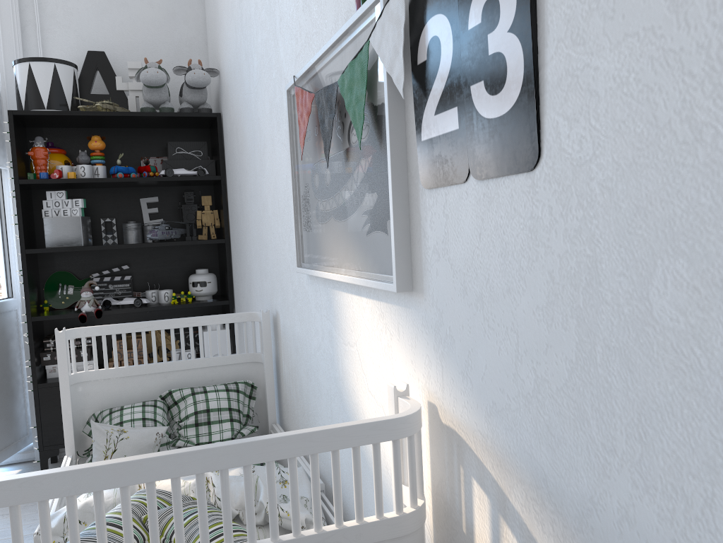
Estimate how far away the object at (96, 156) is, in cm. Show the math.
Edges: (96, 135), (97, 177)
True span ~ 20.0 cm
Apparent span = sqrt((97 - 96)**2 + (177 - 135)**2) = 42 px
Focal length ~ 630 px
Depth = focal length * true span / apparent span = 630 * 20.0 / 42 = 300.0 cm
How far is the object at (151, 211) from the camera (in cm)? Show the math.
Edges: (149, 197), (153, 224)
True span ~ 14.0 cm
Apparent span = sqrt((153 - 149)**2 + (224 - 197)**2) = 27 px
Depth = focal length * true span / apparent span = 630 * 14.0 / 27 = 326.7 cm
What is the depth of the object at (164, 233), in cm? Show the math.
Edges: (125, 232), (196, 229)
True span ~ 35.3 cm
Apparent span = sqrt((196 - 125)**2 + (232 - 229)**2) = 71 px
Depth = focal length * true span / apparent span = 630 * 35.3 / 71 = 313.2 cm
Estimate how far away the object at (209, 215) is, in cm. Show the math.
Edges: (207, 195), (212, 239)
True span ~ 22.2 cm
Apparent span = sqrt((212 - 207)**2 + (239 - 195)**2) = 44 px
Depth = focal length * true span / apparent span = 630 * 22.2 / 44 = 317.9 cm
